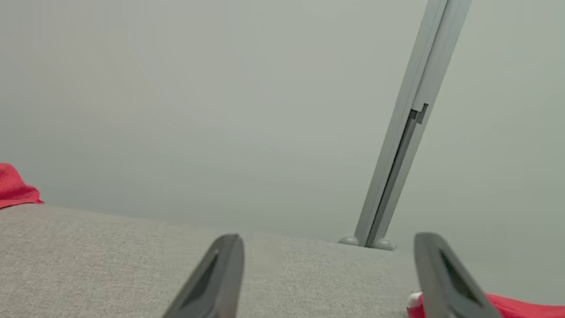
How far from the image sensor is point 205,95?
649mm

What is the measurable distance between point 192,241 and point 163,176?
294 millimetres

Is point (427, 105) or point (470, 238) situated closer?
point (427, 105)

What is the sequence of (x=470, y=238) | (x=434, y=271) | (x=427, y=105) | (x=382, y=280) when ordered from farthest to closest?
1. (x=470, y=238)
2. (x=427, y=105)
3. (x=382, y=280)
4. (x=434, y=271)

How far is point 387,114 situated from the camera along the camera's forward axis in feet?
2.27

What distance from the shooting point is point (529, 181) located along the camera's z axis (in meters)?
0.77

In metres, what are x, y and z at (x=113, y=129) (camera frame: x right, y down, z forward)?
(-0.236, -0.040, 0.651)

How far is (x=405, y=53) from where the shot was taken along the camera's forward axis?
662 mm

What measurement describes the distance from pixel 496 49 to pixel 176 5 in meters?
0.49

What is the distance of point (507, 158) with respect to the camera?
2.447 ft

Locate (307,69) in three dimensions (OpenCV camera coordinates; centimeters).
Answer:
(3.8, -13.1, 65.3)

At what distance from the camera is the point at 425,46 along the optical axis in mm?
665

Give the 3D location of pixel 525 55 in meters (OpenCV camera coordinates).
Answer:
(0.401, -0.172, 0.686)

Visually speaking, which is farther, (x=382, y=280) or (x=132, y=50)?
(x=132, y=50)

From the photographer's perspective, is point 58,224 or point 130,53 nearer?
point 58,224

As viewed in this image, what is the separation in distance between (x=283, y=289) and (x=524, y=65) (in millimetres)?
588

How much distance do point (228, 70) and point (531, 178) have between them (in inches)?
22.58

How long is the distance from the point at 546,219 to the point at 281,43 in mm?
612

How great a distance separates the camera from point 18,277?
314 millimetres

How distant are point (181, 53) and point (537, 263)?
77.9cm

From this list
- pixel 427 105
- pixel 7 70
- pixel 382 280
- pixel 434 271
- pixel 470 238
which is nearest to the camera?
pixel 434 271

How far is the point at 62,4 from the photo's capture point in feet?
1.93

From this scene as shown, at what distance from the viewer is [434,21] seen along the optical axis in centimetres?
65.2
